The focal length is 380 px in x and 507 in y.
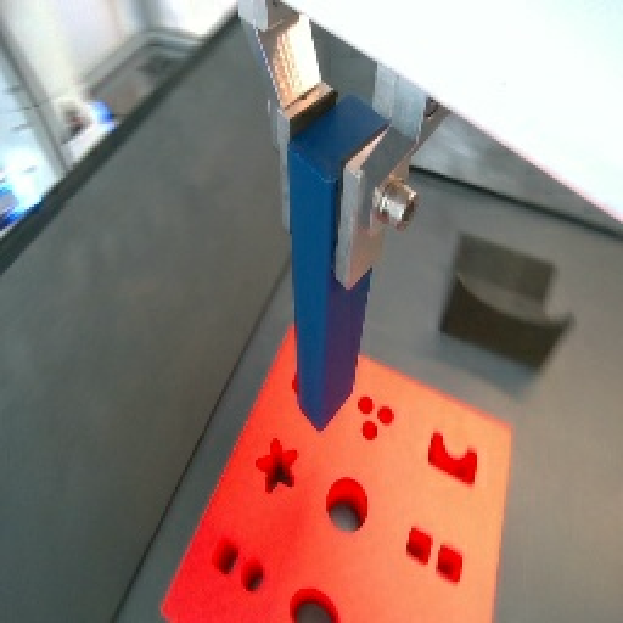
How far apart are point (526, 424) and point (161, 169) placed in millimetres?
445

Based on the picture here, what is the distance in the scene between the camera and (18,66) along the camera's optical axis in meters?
0.41

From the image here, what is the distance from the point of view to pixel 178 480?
1.256ft

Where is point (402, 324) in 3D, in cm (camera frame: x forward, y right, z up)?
(47.5, 12.3, -1.0)

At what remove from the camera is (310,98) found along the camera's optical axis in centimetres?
12.7

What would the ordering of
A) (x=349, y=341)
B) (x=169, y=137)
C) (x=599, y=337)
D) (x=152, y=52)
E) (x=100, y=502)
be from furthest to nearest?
(x=152, y=52)
(x=599, y=337)
(x=169, y=137)
(x=100, y=502)
(x=349, y=341)

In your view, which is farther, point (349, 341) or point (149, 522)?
point (149, 522)

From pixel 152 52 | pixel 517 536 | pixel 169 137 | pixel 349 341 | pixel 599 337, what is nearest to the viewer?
pixel 349 341

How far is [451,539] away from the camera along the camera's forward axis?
0.31m

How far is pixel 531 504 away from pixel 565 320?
0.474ft

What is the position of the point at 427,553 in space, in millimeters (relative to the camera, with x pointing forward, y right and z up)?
(311, 101, -148)

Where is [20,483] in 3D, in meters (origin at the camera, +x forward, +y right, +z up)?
(0.294, -0.221, -0.099)

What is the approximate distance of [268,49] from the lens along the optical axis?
115 millimetres

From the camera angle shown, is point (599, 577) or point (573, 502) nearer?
point (599, 577)

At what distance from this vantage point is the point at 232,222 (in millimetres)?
464

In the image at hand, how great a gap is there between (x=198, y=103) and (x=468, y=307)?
0.36 m

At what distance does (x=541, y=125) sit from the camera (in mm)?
68

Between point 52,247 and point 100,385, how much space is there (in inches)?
3.94

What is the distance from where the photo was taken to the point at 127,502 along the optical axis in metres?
0.35

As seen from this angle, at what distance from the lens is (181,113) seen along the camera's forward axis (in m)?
0.43

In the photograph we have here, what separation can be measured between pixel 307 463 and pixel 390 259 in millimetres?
271

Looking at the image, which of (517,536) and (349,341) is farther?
(517,536)

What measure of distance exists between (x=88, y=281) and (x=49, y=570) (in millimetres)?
182
